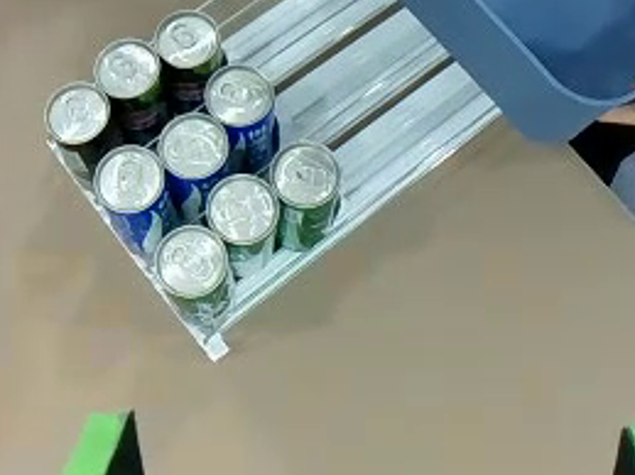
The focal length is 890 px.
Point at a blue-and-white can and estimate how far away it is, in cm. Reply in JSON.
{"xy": [194, 145], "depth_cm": 63.2}
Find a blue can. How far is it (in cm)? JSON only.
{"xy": [128, 182], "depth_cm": 62.0}
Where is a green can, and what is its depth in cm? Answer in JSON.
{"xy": [307, 177], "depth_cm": 63.5}
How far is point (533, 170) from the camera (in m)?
0.801
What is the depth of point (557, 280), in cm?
77.1
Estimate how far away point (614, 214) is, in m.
0.795
